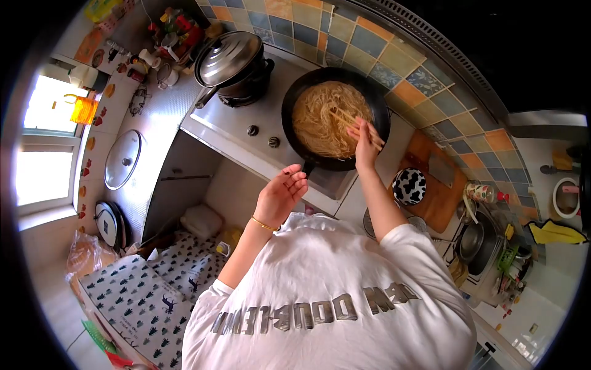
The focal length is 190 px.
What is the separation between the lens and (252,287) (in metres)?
0.247

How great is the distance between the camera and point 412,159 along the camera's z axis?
0.636m

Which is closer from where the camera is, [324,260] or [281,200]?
[324,260]

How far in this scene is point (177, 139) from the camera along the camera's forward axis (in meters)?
0.690

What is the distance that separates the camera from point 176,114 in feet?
2.151

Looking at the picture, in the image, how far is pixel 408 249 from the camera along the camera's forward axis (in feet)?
1.064

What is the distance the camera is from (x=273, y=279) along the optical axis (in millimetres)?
257

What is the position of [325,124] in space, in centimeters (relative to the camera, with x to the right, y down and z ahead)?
(6.4, -20.6, 57.1)

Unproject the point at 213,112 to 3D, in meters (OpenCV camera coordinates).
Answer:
(-1.249, -1.055, 2.218)

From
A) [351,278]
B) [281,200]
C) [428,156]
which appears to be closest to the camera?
[351,278]

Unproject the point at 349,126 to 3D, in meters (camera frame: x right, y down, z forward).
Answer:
(0.122, -0.174, 0.490)

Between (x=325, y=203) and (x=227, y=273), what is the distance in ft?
1.424

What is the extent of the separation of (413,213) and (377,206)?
38.7 cm

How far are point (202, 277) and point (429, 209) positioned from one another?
1.124m

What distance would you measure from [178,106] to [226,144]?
0.346 meters

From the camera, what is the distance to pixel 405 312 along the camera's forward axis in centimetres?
17.1

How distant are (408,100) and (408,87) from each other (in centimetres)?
7.7

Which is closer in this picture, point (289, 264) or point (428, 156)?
point (289, 264)

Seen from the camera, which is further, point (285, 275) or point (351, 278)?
point (285, 275)

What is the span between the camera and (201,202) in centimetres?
128.6

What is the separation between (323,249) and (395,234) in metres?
0.167

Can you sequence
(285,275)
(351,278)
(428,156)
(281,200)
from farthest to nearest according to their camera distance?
1. (428,156)
2. (281,200)
3. (285,275)
4. (351,278)

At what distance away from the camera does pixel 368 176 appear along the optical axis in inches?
16.76
